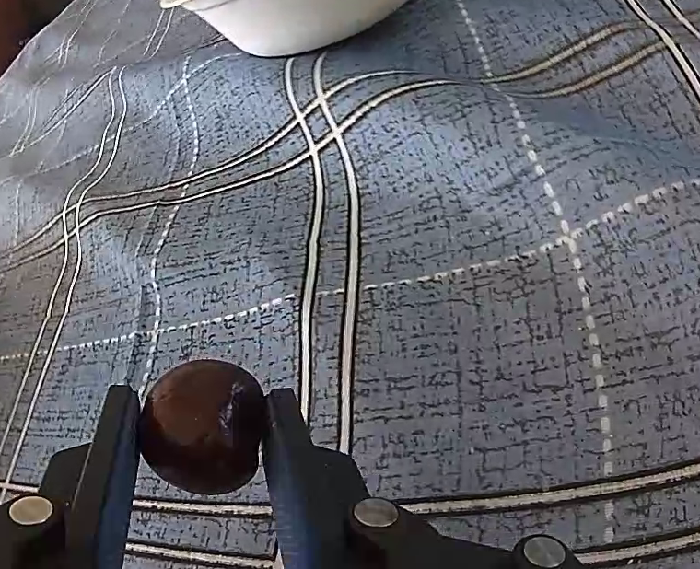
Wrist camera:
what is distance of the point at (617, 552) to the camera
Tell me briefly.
10.8 centimeters from the camera.

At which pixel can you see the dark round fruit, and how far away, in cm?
(201, 438), 10.3 centimeters

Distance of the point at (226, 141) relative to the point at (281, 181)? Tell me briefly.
Around 5.0 centimeters.

